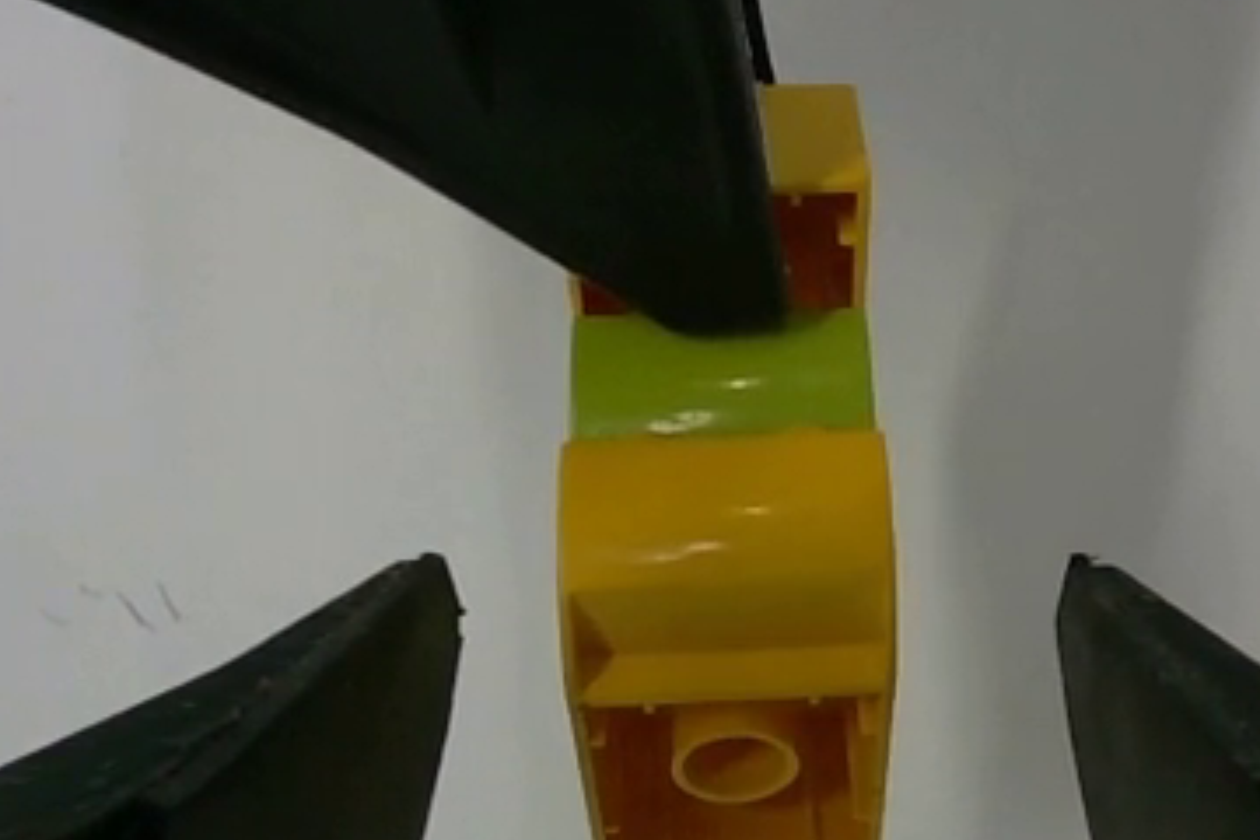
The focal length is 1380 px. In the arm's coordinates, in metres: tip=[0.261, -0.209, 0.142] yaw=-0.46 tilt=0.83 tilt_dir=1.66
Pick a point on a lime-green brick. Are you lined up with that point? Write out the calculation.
Lime-green brick: at (642, 383)
Where the gripper would land if lowered straight down: (752, 592)
Offset right in the picture ≈ -0.007 m
Offset up in the picture ≈ 0.025 m
Picture right, in the arm's axes = (cos(yaw), sin(yaw)) = (cos(-0.46), sin(-0.46)) = (0.896, -0.444)
Picture up, in the arm's axes = (-sin(yaw), cos(yaw)) = (0.444, 0.896)
Move = offset right × picture right + offset up × picture up = -0.007 × (0.896, -0.444) + 0.025 × (0.444, 0.896) = (0.005, 0.026) m
Goal = tip + move = (0.261, -0.209) + (0.005, 0.026) = (0.266, -0.183) m
Length of the move = √(0.005² + 0.026²) = 0.026 m
Lined up (within 0.02 m)? 0.026 ≥ 0.02, so no
